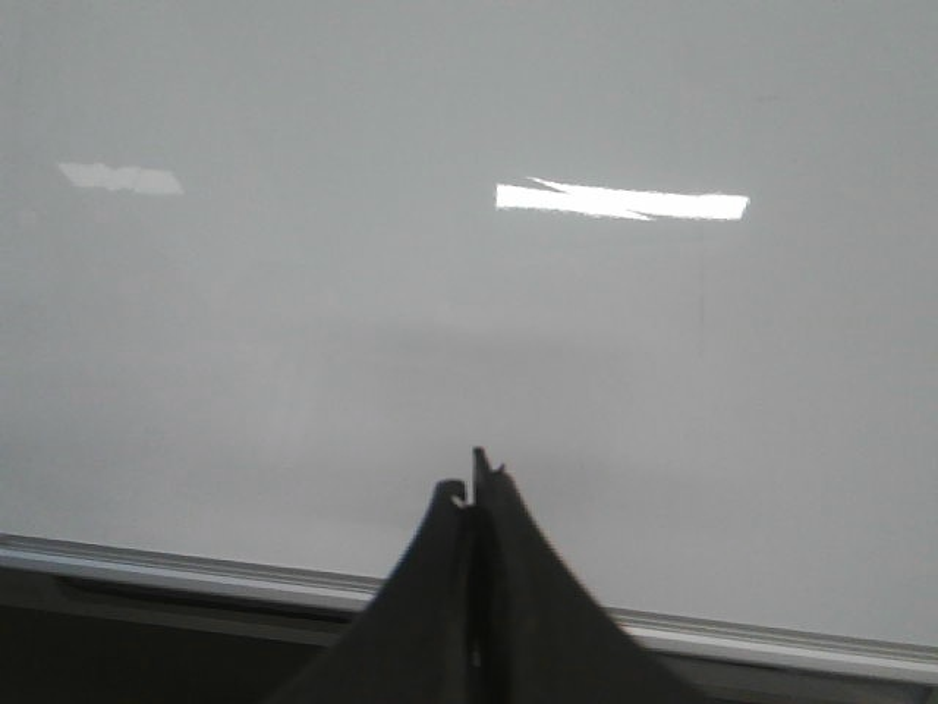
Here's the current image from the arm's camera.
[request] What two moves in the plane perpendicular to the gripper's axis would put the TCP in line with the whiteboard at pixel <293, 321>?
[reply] Left 9.0 cm, down 4.9 cm
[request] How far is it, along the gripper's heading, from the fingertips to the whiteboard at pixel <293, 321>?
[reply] 24.1 cm
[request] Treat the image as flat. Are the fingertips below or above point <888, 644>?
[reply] Above
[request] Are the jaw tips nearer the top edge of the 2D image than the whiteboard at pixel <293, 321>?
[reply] No
